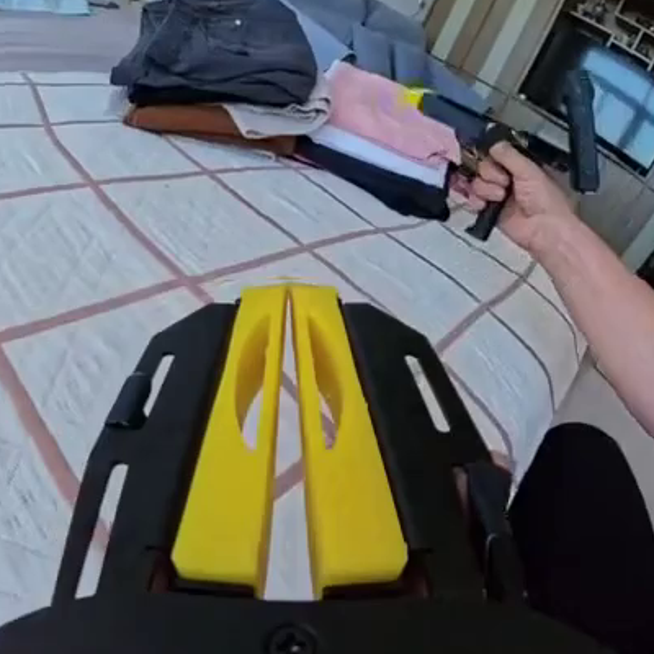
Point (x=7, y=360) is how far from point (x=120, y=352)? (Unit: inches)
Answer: About 3.4 inches
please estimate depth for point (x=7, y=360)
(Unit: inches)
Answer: About 10.9 inches
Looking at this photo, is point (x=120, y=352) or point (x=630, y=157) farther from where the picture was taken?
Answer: Point (x=630, y=157)
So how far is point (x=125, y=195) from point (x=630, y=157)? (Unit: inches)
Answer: About 163.0 inches
